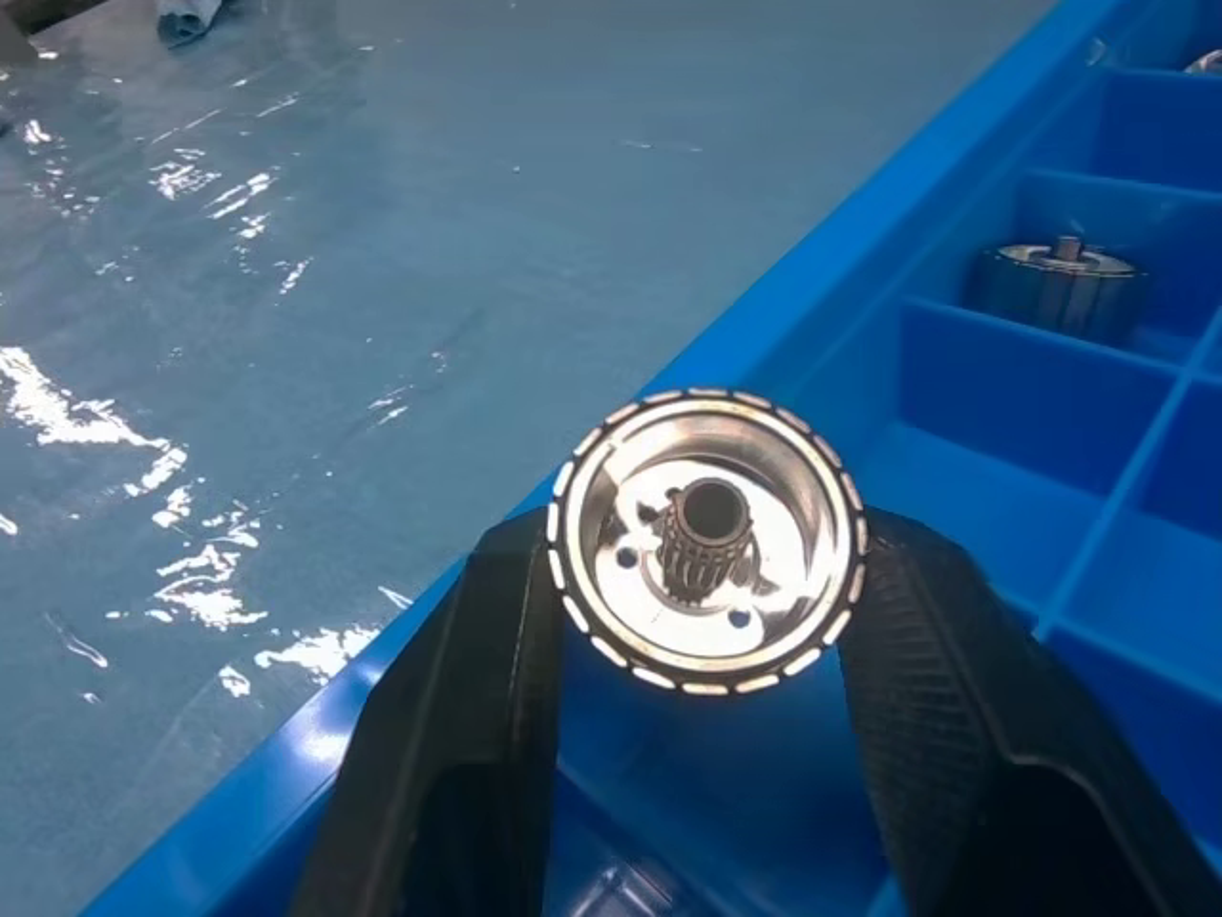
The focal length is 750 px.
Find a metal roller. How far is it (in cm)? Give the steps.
Position in the image: (707, 520)
Edge pixels: (548, 542), (865, 542)
Apparent span = 865 - 548 = 317 px
True span ≈ 3.8 cm
Distance = focal length * true span / apparent span = 750 * 3.8 / 317 = 9.0 cm
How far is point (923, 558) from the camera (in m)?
0.081
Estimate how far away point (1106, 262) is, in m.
0.157
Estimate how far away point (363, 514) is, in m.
0.209
